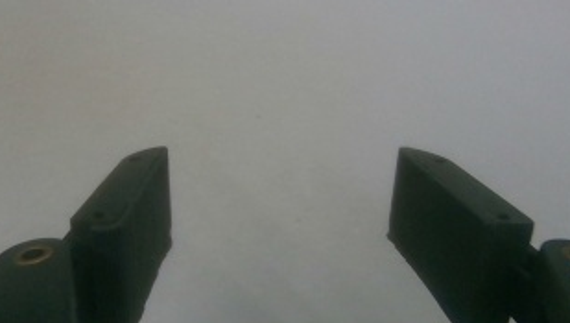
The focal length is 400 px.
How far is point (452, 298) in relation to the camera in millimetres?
86

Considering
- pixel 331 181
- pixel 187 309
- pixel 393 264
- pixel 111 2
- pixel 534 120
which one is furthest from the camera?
pixel 111 2

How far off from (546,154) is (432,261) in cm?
17.4

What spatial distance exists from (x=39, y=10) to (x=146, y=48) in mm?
90

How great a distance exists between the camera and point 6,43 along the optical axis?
235mm

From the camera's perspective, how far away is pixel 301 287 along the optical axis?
16.6cm

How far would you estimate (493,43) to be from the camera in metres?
0.284

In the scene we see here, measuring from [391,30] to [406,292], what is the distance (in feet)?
0.604

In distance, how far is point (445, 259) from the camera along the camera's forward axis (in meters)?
0.087

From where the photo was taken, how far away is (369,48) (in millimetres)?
267

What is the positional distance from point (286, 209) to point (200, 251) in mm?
44

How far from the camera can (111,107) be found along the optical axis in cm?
21.2

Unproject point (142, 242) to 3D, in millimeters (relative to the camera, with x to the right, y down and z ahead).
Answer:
(-28, 16, 77)

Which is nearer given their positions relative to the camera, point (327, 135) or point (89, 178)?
point (89, 178)

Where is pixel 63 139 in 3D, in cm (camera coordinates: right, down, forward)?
(-11.4, -1.1, 19.6)

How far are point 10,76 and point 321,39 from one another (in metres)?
0.194

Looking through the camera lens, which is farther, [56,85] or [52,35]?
[52,35]

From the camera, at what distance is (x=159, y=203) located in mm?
89

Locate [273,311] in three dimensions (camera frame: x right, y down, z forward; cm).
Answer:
(-0.5, 5.8, 15.9)

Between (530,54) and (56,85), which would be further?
(530,54)

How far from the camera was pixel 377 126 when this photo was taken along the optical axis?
225 millimetres

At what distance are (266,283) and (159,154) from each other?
0.092 m

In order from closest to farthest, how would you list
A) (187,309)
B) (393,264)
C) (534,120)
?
(187,309)
(393,264)
(534,120)
